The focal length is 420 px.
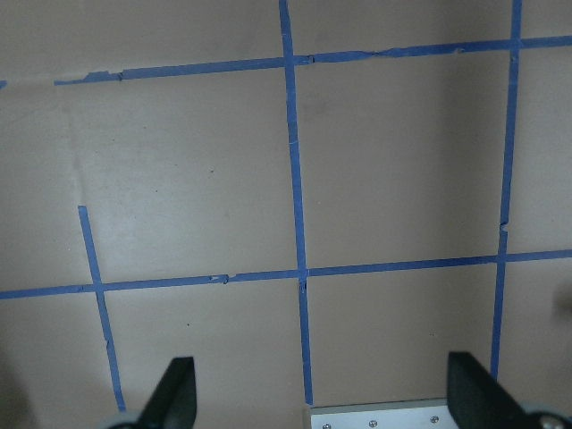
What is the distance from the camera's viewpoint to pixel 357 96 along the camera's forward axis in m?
0.446

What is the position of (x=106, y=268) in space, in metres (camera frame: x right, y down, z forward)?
(-0.215, 0.064, 0.493)

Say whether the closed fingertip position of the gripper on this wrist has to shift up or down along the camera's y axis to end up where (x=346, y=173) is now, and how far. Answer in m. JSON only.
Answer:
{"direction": "up", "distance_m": 0.103}

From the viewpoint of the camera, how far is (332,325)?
1.693 feet

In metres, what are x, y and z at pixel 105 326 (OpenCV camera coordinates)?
(-0.225, 0.139, 0.513)

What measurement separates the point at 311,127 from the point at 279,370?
30.7 cm

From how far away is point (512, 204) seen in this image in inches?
18.83

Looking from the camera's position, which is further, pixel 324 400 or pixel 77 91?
pixel 324 400

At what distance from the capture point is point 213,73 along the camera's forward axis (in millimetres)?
439

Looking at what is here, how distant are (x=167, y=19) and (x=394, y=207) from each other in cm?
31.6

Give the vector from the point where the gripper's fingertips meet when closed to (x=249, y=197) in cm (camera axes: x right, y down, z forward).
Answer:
(-5.5, -7.8, 31.3)

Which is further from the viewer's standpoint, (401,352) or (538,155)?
(401,352)

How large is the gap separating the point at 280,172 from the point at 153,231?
0.163 m

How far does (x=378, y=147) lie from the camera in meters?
0.460

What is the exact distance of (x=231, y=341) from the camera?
0.521 meters

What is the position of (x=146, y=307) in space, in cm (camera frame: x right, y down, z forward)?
(-17.3, 11.4, 50.8)

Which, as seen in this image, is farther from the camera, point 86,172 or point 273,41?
point 86,172

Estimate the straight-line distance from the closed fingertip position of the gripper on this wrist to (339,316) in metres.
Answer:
0.363

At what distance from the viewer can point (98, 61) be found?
0.434 metres

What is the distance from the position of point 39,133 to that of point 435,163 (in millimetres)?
438

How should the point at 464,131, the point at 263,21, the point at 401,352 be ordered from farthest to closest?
the point at 401,352 > the point at 464,131 > the point at 263,21

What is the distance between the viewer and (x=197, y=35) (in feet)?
1.407

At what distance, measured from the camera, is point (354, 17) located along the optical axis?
42.6 centimetres

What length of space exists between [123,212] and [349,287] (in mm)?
278

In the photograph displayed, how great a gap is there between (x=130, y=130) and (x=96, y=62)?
3.01 inches

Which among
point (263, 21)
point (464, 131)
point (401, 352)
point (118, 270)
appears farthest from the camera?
point (401, 352)

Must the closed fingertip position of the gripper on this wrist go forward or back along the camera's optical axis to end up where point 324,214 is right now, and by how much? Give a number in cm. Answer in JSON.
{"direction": "forward", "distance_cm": 31.9}
